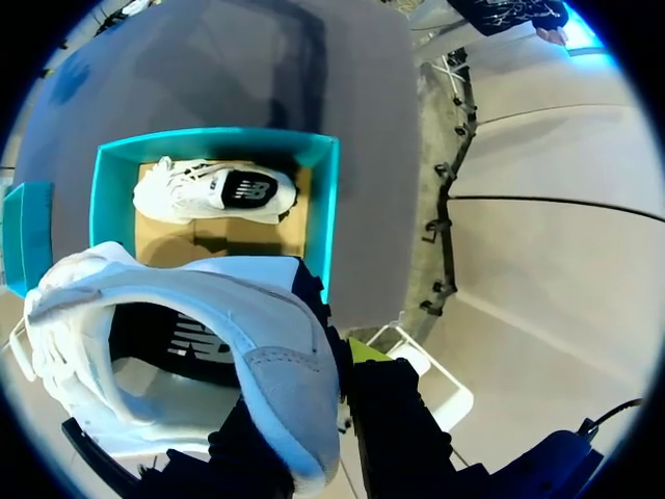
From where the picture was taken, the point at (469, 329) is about 115.2 cm away.
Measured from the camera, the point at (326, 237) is 27.2 cm away.
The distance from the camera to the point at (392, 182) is 43.6 cm.
